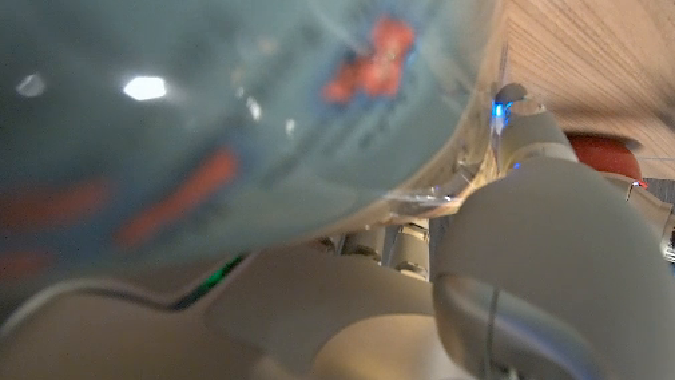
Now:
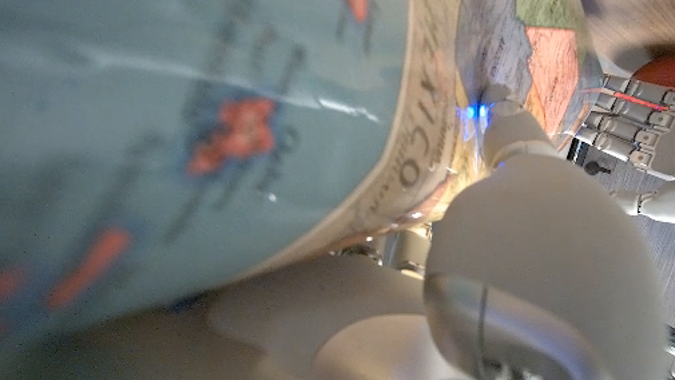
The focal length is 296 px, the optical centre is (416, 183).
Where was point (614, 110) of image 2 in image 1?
hidden
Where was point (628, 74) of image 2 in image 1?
hidden
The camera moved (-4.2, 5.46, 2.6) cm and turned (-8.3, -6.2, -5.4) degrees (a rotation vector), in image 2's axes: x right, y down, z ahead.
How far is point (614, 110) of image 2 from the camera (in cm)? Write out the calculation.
Same point in image 1: hidden, so can't triangulate
Estimated depth ≈ 36.2 cm
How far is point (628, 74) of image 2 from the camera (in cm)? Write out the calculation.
Same point in image 1: hidden, so can't triangulate
Estimated depth ≈ 49.7 cm
